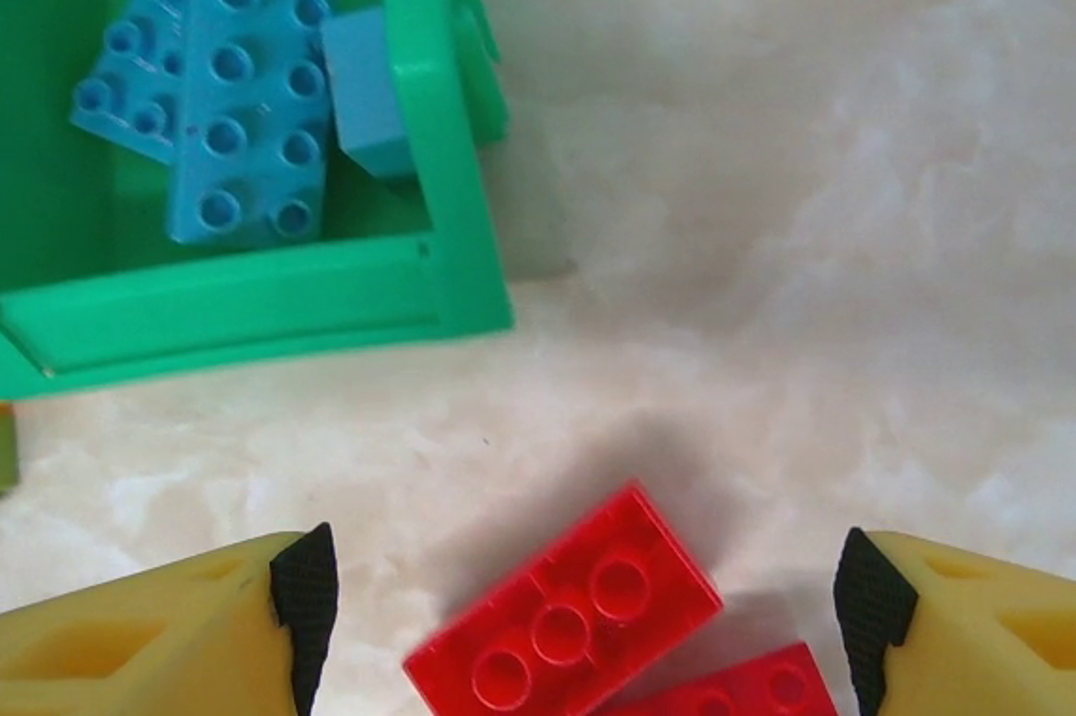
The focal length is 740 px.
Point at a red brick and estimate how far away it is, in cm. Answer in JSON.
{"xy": [564, 620], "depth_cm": 16.0}
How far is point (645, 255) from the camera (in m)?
0.190
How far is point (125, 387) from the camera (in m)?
0.198
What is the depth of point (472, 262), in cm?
14.9
